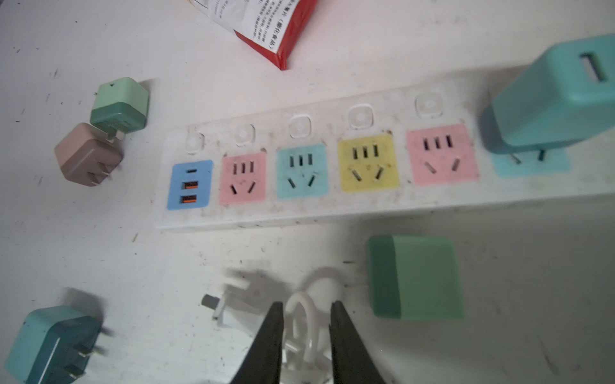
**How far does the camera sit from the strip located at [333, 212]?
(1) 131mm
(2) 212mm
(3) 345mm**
1

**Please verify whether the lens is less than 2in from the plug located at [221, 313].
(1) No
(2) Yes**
1

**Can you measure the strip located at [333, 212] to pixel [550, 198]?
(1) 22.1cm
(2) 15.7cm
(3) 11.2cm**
3

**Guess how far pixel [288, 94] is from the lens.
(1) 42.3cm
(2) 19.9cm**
2

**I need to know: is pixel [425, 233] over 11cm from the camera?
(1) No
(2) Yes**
2

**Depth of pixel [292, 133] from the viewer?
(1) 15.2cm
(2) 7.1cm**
1

